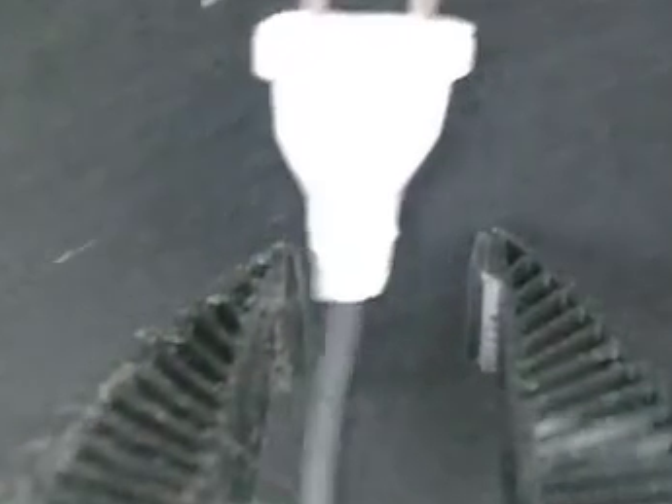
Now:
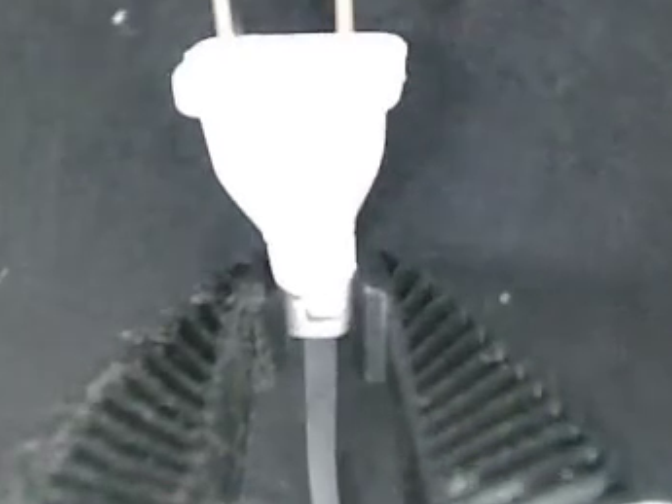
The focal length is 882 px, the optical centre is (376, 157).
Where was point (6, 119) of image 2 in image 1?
[86, 94]
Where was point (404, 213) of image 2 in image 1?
[467, 198]
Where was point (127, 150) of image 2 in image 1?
[203, 129]
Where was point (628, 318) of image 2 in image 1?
[669, 307]
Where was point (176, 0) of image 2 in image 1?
out of view
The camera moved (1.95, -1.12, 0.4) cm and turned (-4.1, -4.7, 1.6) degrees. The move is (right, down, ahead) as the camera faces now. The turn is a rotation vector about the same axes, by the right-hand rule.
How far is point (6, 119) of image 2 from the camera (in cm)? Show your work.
In image 1: (86, 94)
Lens distortion: small
With the camera's turn undone = (86, 94) rotated by (4.1, 4.7, -1.6) degrees = (160, 39)
Disparity in x = 160 - 6 = 154 px
Pixels from centre = 160 - 376 = -216 px
Depth = (focal length * move right - pixels from centre * move ahead) / disparity = (882 * 1.95 - (-216) * 0.4) / 154 = (1719.9 - (-86.4)) / 154 = 1806.3 / 154 = 11.7 cm
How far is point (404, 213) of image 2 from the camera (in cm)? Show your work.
In image 1: (467, 198)
Lens distortion: small
With the camera's turn undone = (467, 198) rotated by (4.1, 4.7, -1.6) degrees = (541, 131)
Disparity in x = 541 - 404 = 137 px
Pixels from centre = 541 - 376 = 165 px
Depth = (focal length * move right - pixels from centre * move ahead) / disparity = (882 * 1.95 - 165 * 0.4) / 137 = (1719.9 - 66) / 137 = 1653.9 / 137 = 12.1 cm
